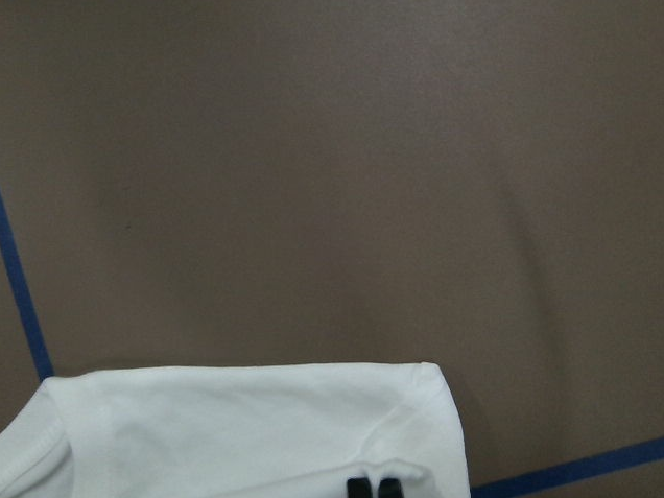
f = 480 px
<question>What's the 3D distance point x=158, y=123 to point x=45, y=89? Use a full sentence.</question>
<answer>Between point x=158, y=123 and point x=45, y=89, the distance is 2.9 inches.</answer>
<question>What's the depth of point x=125, y=407 in this frame? Use a full sentence.</question>
<answer>From the lens, point x=125, y=407 is about 10.3 inches away.</answer>
<question>Along the viewing direction, how far away is point x=559, y=121? Use a full sentence.</question>
<answer>In camera coordinates, point x=559, y=121 has a depth of 9.2 inches.</answer>
<question>What distance separates point x=278, y=263 from the camera? Use a full sentence.</question>
<answer>The range from the camera to point x=278, y=263 is 10.0 inches.</answer>
<question>I want the one farther from the camera, point x=45, y=89 or point x=377, y=471. Use a full sentence.</question>
<answer>Comparing how far point x=45, y=89 and point x=377, y=471 are from the camera, the farther is point x=45, y=89.</answer>
